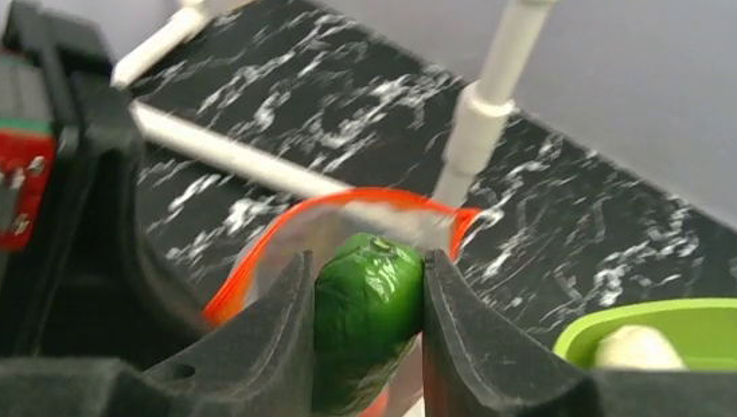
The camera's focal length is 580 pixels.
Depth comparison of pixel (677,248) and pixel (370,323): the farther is pixel (677,248).
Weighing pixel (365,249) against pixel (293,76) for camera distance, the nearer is pixel (365,249).
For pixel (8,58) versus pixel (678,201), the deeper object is pixel (678,201).
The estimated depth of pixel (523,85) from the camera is 0.690 metres.
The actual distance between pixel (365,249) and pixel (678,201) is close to 0.614 metres.
